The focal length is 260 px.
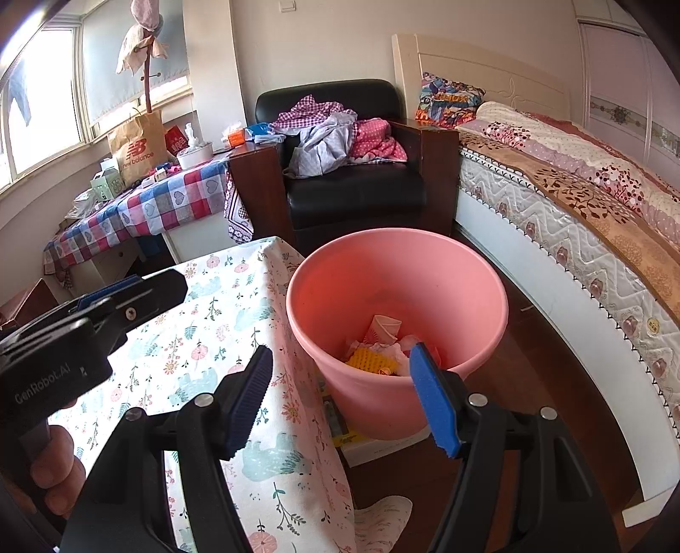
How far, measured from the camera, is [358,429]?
333mm

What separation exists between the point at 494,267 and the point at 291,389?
1040mm

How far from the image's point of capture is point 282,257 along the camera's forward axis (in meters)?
0.394

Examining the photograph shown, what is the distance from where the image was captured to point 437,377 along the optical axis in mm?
89

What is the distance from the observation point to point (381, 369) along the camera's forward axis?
1.015ft

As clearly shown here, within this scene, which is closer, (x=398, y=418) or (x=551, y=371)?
(x=398, y=418)

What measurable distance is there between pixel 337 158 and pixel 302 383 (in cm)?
93.8

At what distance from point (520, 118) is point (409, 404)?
4.508ft

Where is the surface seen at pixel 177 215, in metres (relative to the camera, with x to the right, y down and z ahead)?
(-0.677, -0.268, 0.902)

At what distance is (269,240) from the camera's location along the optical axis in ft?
1.298

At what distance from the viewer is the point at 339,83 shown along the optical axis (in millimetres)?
1161

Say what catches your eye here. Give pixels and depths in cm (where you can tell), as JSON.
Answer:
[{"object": "flat box", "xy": [383, 447], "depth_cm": 43.5}, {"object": "pink bin", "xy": [398, 298], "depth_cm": 39.5}, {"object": "trash", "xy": [383, 351], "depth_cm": 35.6}, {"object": "bed", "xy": [574, 204]}]

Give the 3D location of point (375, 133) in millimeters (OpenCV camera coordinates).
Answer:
(151, -655, 1033)

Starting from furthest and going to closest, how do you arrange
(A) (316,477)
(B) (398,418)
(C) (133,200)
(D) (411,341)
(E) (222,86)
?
(E) (222,86), (C) (133,200), (D) (411,341), (B) (398,418), (A) (316,477)

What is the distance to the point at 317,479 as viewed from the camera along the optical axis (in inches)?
6.12

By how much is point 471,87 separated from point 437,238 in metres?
1.469

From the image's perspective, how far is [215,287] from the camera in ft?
1.130

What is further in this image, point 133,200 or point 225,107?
point 225,107
